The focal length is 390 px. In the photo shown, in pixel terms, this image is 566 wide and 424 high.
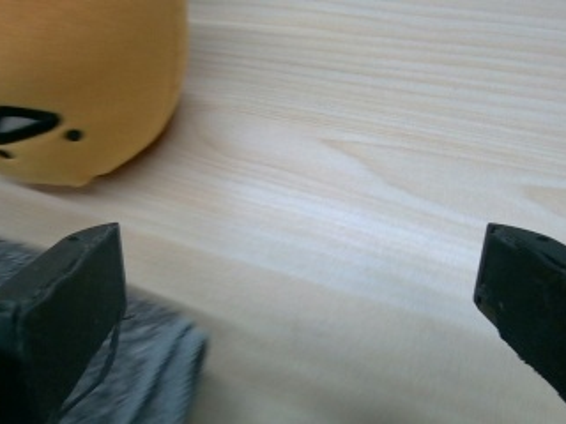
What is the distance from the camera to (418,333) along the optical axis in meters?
0.14

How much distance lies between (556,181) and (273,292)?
0.13 metres

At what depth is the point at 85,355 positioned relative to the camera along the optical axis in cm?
6.9

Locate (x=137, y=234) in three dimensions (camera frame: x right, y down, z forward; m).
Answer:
(-0.064, 0.010, 0.165)

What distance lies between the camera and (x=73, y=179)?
0.530 feet

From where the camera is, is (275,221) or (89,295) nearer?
(89,295)

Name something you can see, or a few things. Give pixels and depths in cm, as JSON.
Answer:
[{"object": "orange plush toy", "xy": [43, 80], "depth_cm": 12.4}]

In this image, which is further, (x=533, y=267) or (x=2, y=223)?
(x=2, y=223)

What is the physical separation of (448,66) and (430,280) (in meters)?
0.12

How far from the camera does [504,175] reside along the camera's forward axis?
170mm

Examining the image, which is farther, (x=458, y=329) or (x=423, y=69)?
(x=423, y=69)

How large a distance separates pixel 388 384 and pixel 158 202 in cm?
11.9

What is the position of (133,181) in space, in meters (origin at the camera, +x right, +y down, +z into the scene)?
(-0.071, -0.015, 0.180)

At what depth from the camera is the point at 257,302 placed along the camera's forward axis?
14.7cm

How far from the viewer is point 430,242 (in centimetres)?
15.6

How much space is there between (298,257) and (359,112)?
0.08 metres

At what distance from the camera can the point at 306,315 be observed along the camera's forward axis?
14.4 cm

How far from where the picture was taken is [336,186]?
172 mm
